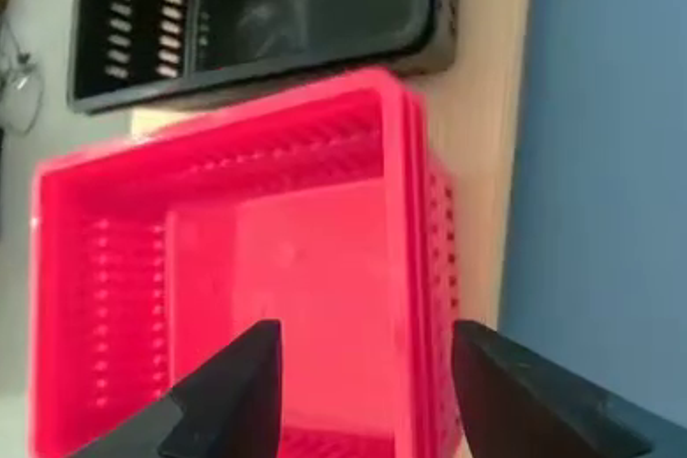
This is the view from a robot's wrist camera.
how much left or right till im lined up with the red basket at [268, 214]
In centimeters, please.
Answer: 3.1 left
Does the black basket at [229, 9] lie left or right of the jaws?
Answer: left
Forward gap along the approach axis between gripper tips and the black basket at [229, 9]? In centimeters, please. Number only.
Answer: 19.4
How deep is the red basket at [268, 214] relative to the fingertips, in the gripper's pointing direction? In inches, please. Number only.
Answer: 5.1
